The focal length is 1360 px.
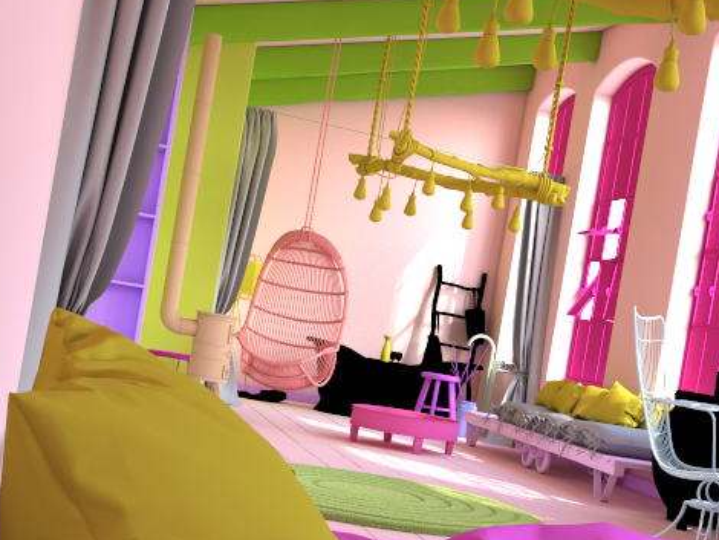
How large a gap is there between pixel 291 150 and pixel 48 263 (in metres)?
10.5

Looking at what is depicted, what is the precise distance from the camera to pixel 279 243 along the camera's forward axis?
11206mm

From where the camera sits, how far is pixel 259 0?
34.3 feet

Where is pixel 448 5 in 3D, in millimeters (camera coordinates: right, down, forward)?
(366, -1068, 5571)

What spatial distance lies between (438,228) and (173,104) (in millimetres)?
6335

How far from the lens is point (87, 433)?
1380 mm

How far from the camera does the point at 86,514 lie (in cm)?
139

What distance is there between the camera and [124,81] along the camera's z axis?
15.1 feet

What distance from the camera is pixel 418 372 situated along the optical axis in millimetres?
13690

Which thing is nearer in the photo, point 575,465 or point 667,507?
point 667,507

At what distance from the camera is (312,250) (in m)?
11.2

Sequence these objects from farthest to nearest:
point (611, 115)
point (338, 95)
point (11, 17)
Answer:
point (338, 95) > point (611, 115) > point (11, 17)

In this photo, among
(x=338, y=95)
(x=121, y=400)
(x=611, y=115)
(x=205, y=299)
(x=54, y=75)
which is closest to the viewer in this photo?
(x=121, y=400)

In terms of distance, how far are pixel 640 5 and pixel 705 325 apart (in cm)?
514

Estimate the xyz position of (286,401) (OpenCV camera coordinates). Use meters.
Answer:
(-0.77, 1.41, 14.51)

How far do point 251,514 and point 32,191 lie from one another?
2053mm

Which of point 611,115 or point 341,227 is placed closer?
point 611,115

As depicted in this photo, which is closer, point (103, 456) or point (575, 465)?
point (103, 456)

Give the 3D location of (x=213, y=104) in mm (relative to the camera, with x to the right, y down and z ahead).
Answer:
(-1199, -1356, 11436)

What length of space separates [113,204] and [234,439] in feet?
9.89

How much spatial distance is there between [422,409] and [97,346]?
12.0 metres

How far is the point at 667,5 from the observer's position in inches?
216

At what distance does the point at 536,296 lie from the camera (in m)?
13.3
